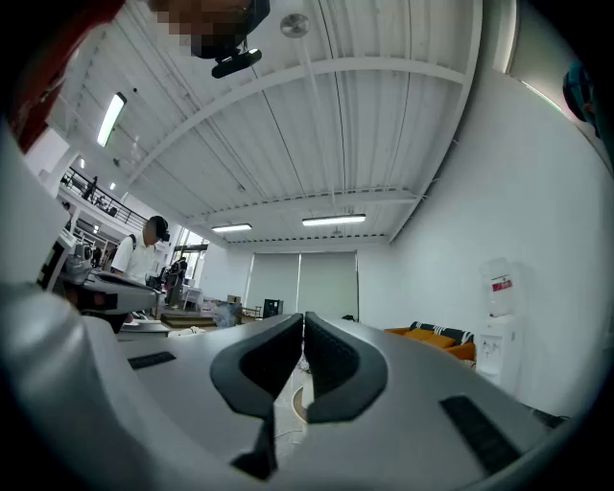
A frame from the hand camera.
What's the camera depth reading for pixel (x=316, y=145) (m)? Leave out the unit.
Answer:
1.56
What's the camera depth reading for pixel (x=220, y=138) (m)? Leave out the unit.
Answer:
1.42
What's the camera depth reading for pixel (x=424, y=304) (m)? Leave out the unit.
Answer:
1.94
What's the camera depth reading for pixel (x=208, y=271) (m)? Leave out the unit.
Answer:
4.66
